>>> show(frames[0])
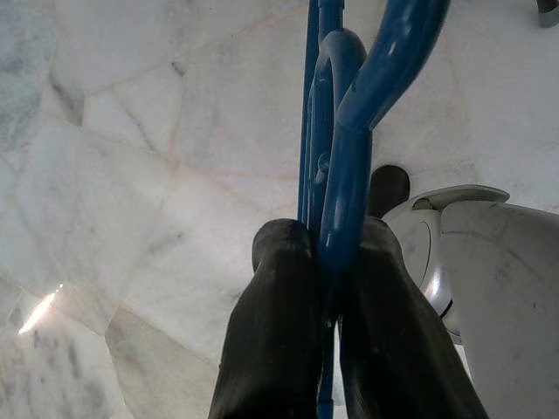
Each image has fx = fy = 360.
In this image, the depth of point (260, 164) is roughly 65.3 cm.
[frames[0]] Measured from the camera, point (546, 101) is 54.6 cm away.
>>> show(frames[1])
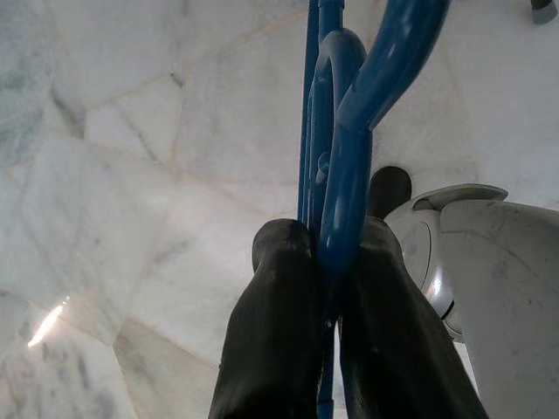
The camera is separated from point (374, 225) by 8.1 cm.
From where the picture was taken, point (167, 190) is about 67.7 cm away.
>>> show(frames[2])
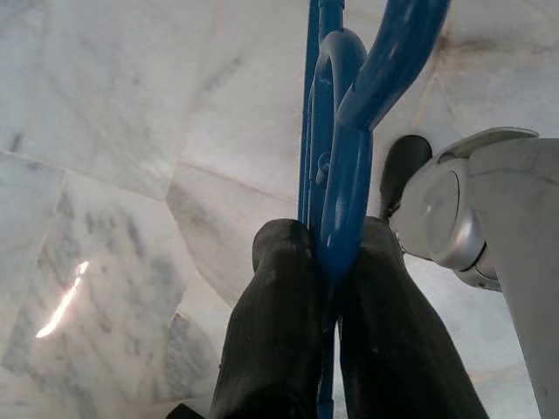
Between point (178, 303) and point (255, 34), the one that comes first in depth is point (255, 34).
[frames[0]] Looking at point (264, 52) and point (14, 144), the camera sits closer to point (264, 52).
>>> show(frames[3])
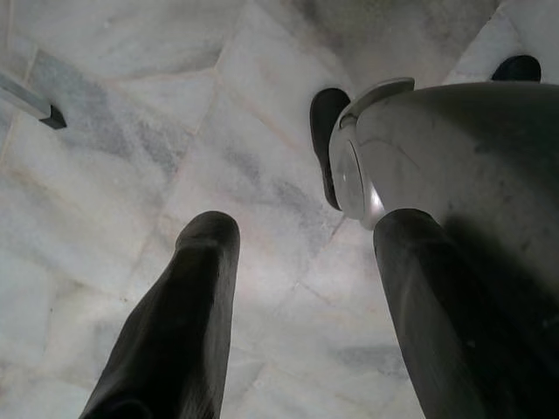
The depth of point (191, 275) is 6.9 cm.
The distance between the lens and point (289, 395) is 73.0 cm.
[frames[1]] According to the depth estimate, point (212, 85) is 66.2 cm from the camera.
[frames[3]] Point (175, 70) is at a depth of 54.3 cm.
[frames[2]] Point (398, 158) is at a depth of 56.6 cm.
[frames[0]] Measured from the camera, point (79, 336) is 76.7 cm away.
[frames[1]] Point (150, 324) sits 73.6 cm from the camera.
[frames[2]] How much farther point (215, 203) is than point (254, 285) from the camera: 59.2 cm.
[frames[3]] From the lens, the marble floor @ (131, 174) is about 60.2 cm away.
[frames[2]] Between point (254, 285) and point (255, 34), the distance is 62.7 cm.
